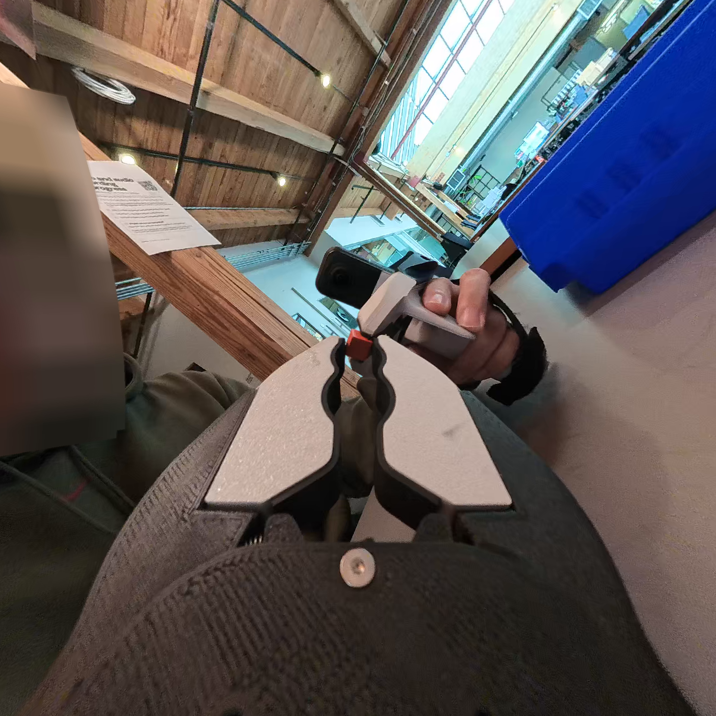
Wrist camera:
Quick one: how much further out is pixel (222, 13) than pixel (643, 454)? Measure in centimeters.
227.4cm

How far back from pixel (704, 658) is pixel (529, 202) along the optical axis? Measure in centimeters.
15.2cm

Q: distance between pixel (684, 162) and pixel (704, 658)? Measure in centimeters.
27.2cm

